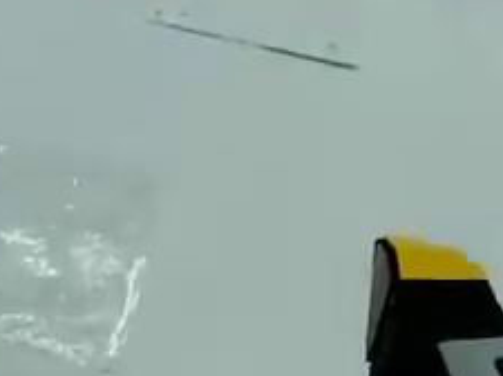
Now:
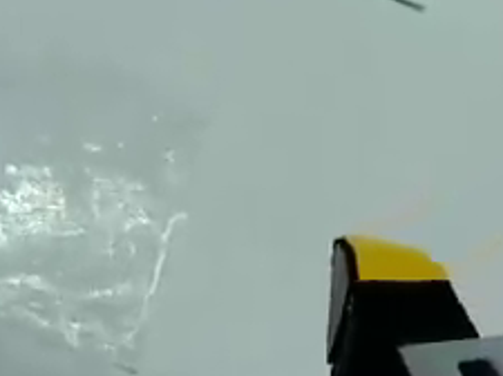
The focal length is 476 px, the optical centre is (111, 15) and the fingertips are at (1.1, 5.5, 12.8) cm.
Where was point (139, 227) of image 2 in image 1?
[109, 267]
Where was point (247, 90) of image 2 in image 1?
[198, 159]
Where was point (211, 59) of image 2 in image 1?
[166, 136]
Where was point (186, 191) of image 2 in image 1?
[148, 243]
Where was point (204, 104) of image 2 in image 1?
[160, 172]
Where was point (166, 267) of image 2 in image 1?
[132, 297]
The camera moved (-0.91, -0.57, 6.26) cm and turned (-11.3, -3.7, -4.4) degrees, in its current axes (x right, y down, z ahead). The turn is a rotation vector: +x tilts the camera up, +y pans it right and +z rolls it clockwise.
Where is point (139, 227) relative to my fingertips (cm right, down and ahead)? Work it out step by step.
In image 1: (109, 267)
Lens distortion: too large to triangulate
Depth ≈ 22.6 cm
Right of the camera ≈ 1.4 cm
Down from the camera ≈ 10.8 cm
Offset = (right, down, depth) - fingertips = (1.4, 10.8, 22.6) - (1.1, 5.5, 12.8) = (0.3, 5.3, 9.8) cm
Is that point where the fingertips would close? no
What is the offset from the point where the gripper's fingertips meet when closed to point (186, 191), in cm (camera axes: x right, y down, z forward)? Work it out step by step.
In image 1: (148, 243)
Lens distortion: too large to triangulate
Depth ≈ 24.6 cm
Right of the camera ≈ 4.1 cm
Down from the camera ≈ 9.6 cm
Offset = (right, down, depth) - fingertips = (4.1, 9.6, 24.6) - (1.1, 5.5, 12.8) = (3.0, 4.1, 11.8) cm
Is that point where the fingertips would close? no
